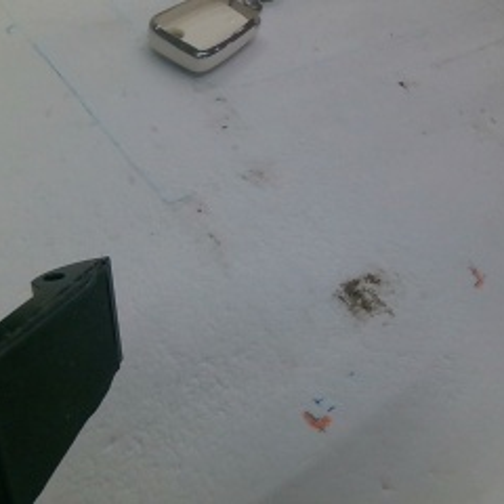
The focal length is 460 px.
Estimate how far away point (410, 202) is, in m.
0.221
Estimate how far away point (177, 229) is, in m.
0.185
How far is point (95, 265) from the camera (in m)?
0.087
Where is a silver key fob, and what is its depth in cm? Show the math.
Location: (202, 30)
Edges: (150, 36), (253, 36)
Size in pixels = 253 - 150 = 103 px
Real size ≈ 5.9 cm
Distance = focal length · real size / size in pixels = 460 · 5.9 / 103 = 26.3 cm
